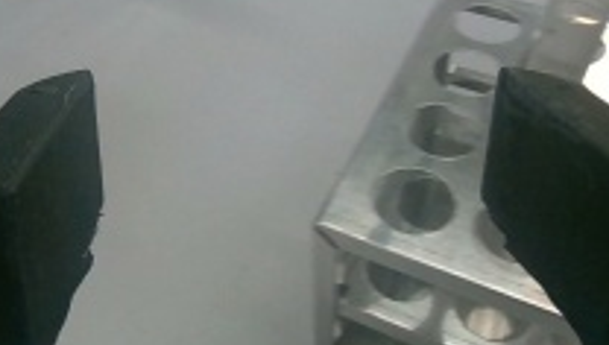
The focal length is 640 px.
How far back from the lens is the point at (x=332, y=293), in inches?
6.5
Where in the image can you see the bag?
not in view
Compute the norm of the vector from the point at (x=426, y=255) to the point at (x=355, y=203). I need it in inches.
0.8
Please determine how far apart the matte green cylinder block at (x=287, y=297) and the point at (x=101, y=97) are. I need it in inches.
not in the image
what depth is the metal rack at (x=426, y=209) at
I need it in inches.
6.0
